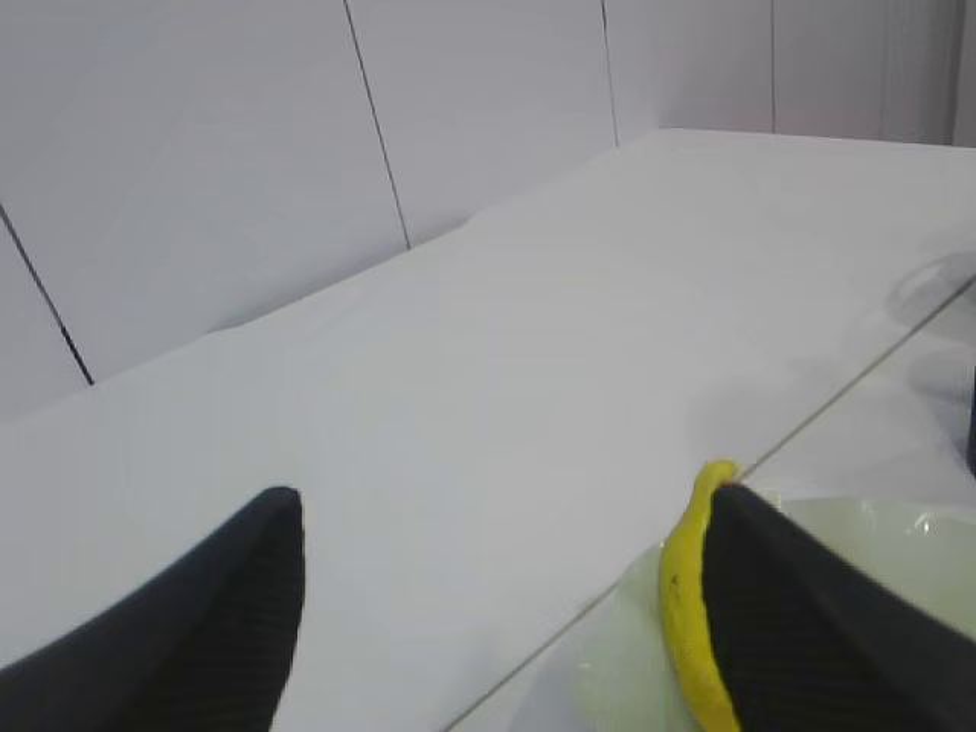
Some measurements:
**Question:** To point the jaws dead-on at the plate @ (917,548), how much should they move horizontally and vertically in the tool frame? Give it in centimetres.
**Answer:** 20.6 cm right / 15.4 cm down.

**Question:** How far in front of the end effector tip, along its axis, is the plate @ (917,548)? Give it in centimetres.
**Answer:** Approximately 20.9 cm.

